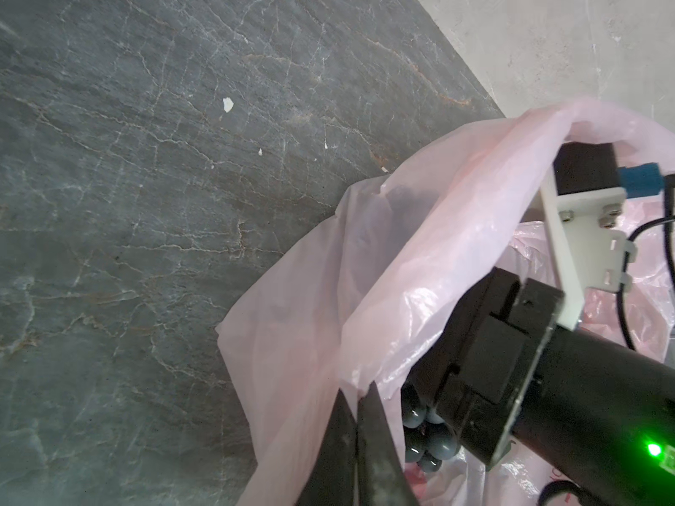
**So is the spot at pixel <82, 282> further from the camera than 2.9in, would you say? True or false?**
True.

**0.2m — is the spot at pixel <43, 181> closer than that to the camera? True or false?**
True.

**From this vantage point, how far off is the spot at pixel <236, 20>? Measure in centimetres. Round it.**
20cm.

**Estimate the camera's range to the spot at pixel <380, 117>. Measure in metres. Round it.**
0.26m.

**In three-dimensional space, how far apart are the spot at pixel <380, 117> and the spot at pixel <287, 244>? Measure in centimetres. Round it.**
15cm.

